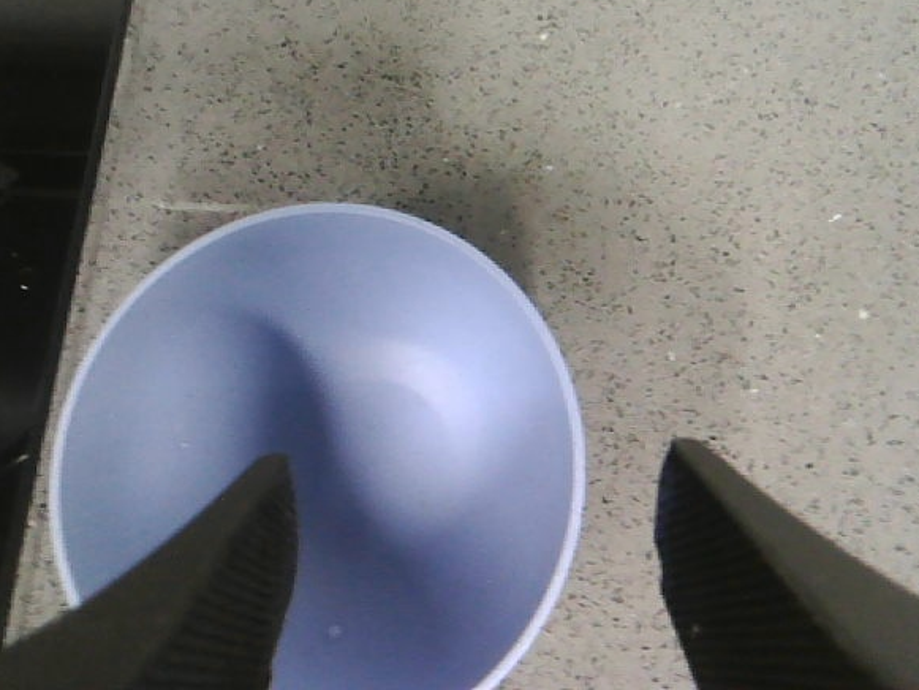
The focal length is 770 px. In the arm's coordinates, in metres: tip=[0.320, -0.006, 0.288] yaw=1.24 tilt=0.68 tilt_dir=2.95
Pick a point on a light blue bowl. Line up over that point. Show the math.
Light blue bowl: at (345, 337)
Going straight down, the gripper lands at: (527, 523)
Gap right in the picture ≈ -0.066 m
Gap up in the picture ≈ 0.068 m
Picture right, in the arm's axes = (cos(yaw), sin(yaw)) = (cos(1.24), sin(1.24)) = (0.325, 0.946)
Picture up, in the arm's axes = (-sin(yaw), cos(yaw)) = (-0.946, 0.325)
Move = gap right × picture right + gap up × picture up = -0.066 × (0.325, 0.946) + 0.068 × (-0.946, 0.325) = (-0.086, -0.040) m
New position = tip + move = (0.320, -0.006) + (-0.086, -0.040) = (0.234, -0.046) m
Distance to move = √((-0.086)² + (-0.040)²) = 0.095 m
Lined up before moving (within 0.02 m)? 0.095 ≥ 0.02, so no
